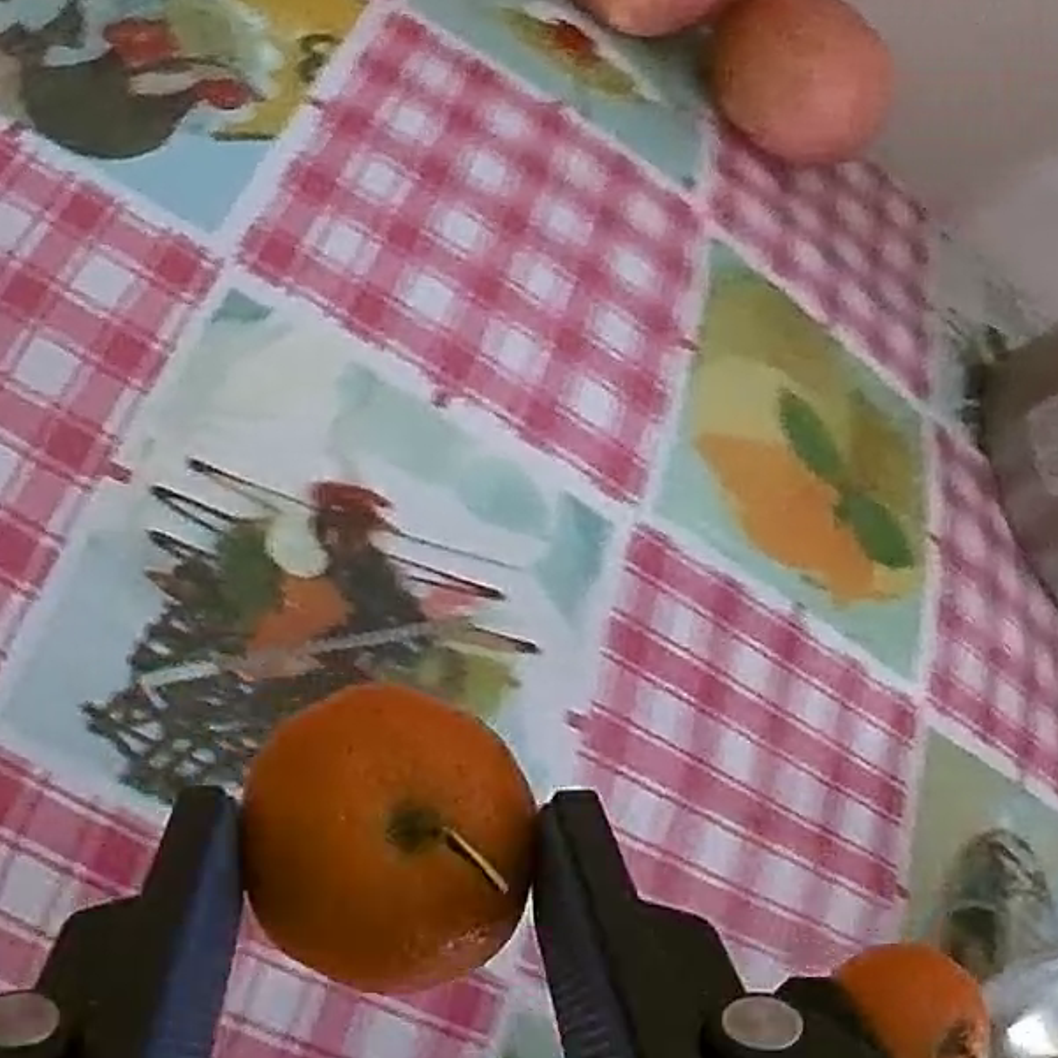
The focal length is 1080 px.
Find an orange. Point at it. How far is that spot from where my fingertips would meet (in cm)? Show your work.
Where the fingertips would meet: at (372, 813), depth ≈ 13.1 cm
Orange: at (389, 814), depth ≈ 11.5 cm
Forward = object depth − fingertip depth = 11.5 − 13.1 = -1.6 cm
Right of the fingertips ≈ 0.2 cm
Down from the fingertips ≈ -0.4 cm
Distance = √(forward² + right² + down²) = √((-1.6)² + 0.2² + (-0.4)²) = 1.7 cm
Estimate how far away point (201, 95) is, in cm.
26.5
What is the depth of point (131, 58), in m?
0.259
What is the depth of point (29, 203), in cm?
23.3
